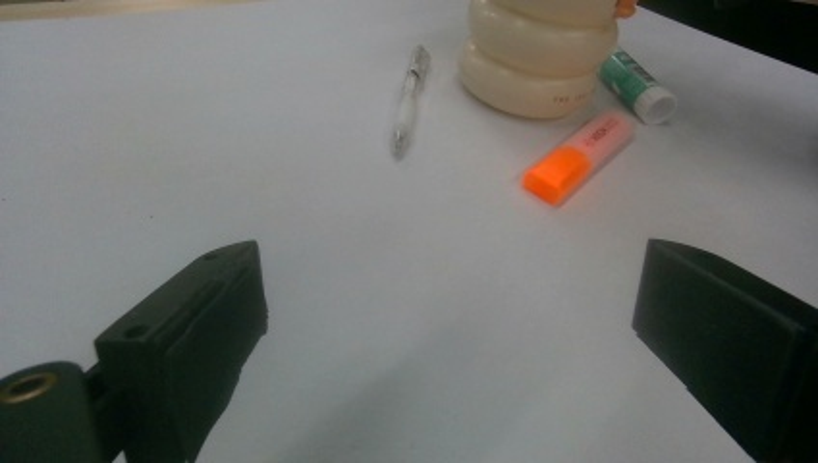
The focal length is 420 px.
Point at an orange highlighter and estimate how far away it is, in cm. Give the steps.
Pixel: (558, 174)
Opposite edges: (566, 141), (593, 171)
Apparent size = sqrt((593 - 566)^2 + (171 - 141)^2) = 40 px
Physical size: about 2.4 cm
Depth = focal length * physical size / apparent size = 420 * 2.4 / 40 = 25.2 cm
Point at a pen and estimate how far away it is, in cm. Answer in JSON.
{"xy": [419, 62], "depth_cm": 32.9}
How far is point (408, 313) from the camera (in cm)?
17.1
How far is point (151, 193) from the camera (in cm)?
19.8
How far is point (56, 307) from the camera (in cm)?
15.2
